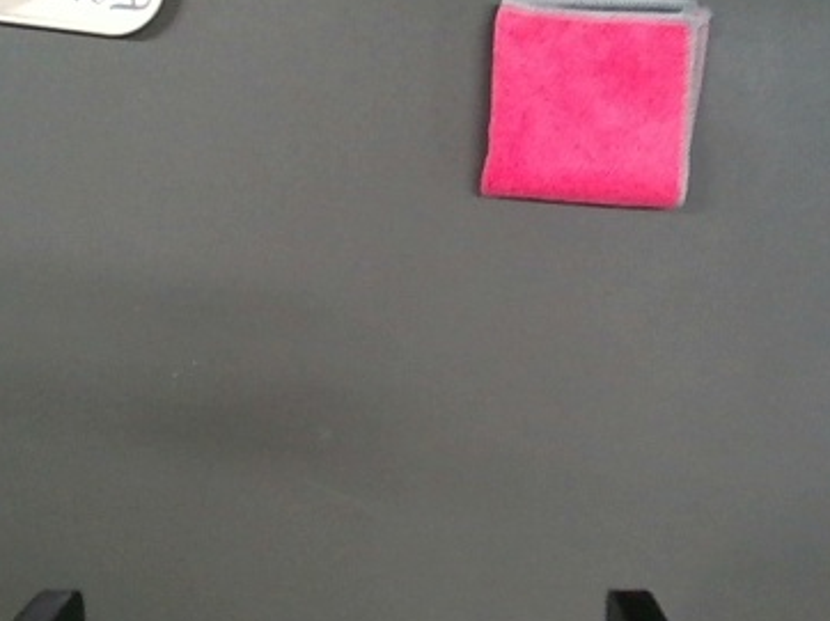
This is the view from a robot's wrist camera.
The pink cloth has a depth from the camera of 521mm.
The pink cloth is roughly 117mm across.
